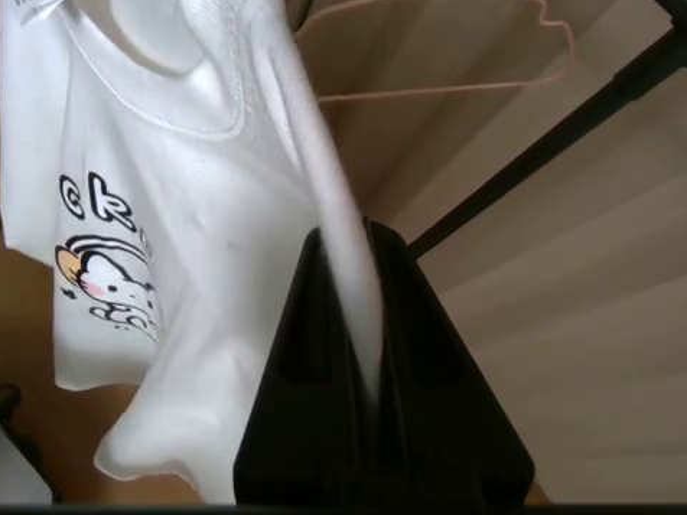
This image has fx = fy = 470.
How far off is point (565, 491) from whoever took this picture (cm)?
About 136.9 centimetres.

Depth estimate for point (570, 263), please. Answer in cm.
About 88.3 centimetres.

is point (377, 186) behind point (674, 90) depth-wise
Yes.

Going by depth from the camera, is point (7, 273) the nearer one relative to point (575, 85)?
No.

